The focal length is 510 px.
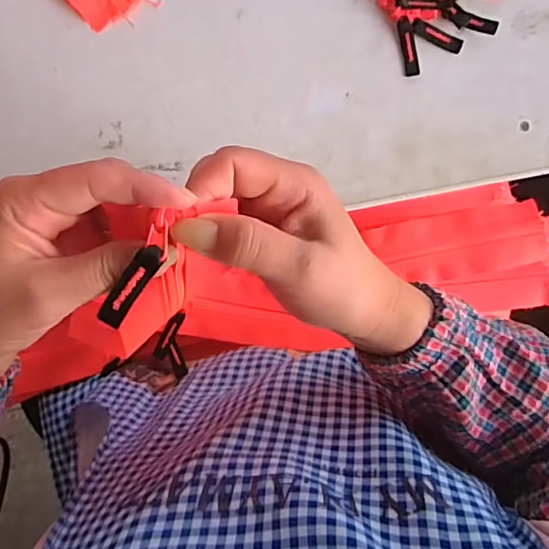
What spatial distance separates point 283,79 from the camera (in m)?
0.440

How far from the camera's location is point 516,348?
1.010 ft

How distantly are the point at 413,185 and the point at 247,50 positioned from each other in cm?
18.4

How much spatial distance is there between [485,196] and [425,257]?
0.085 meters

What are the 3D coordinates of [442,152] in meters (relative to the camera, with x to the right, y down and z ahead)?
(0.149, -0.108, 0.456)

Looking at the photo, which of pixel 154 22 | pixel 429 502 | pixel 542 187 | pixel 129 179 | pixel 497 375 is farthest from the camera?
pixel 542 187

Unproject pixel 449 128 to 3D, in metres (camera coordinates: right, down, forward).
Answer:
(0.155, -0.130, 0.456)

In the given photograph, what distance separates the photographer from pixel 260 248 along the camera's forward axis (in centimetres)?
22.1

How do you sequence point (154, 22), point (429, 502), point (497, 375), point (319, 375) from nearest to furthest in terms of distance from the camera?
1. point (429, 502)
2. point (497, 375)
3. point (319, 375)
4. point (154, 22)

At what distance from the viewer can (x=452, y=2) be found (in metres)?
0.430

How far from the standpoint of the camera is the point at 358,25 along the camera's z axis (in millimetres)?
439

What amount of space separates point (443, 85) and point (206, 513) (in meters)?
0.390

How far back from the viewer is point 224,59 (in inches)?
17.14

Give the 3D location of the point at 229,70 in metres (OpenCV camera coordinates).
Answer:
(-0.038, -0.174, 0.437)

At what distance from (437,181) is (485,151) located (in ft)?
0.165

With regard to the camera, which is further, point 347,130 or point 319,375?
point 347,130

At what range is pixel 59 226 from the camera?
229 millimetres

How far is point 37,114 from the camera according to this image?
1.414ft

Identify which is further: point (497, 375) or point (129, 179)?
point (497, 375)

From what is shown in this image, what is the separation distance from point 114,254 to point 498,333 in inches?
8.82

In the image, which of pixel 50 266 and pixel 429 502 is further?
pixel 429 502

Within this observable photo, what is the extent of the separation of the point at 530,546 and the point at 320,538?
0.106 metres

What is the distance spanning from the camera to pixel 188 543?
25.1cm
